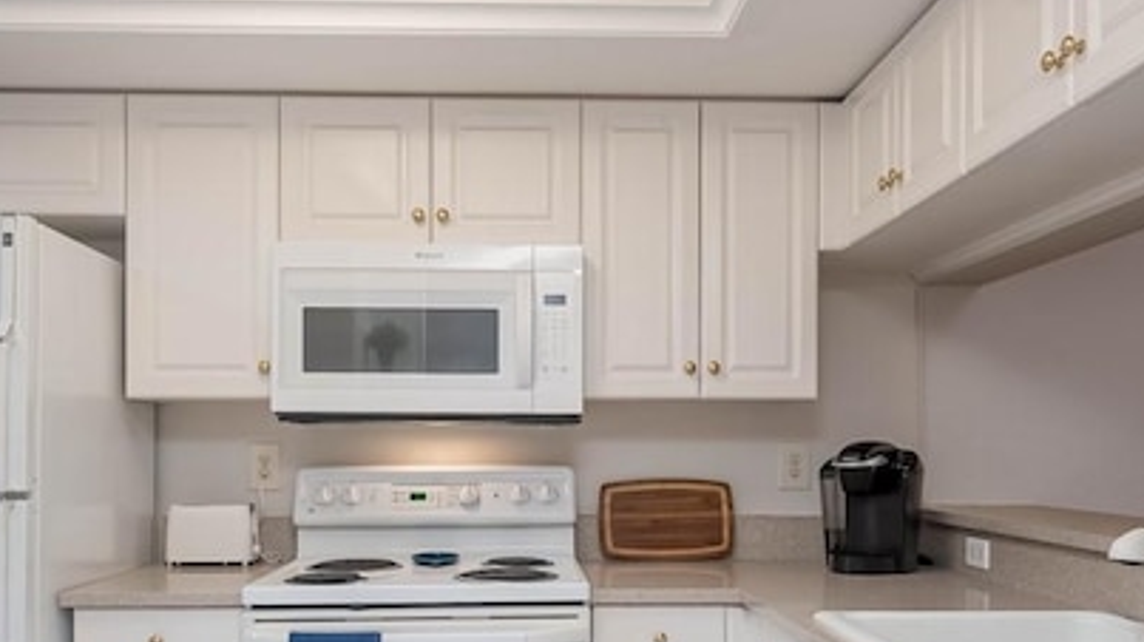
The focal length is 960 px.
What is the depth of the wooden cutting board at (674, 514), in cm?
266.4
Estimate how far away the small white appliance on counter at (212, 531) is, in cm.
245.5
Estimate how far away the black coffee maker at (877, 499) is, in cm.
232.6
